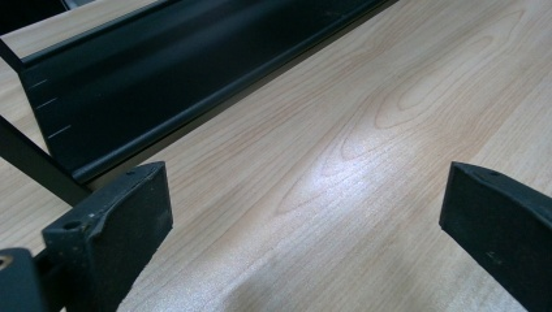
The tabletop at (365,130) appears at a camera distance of 22.5 centimeters.
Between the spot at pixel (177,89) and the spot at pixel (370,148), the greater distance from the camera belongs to the spot at pixel (177,89).
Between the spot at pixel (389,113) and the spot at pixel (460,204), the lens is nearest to the spot at pixel (460,204).
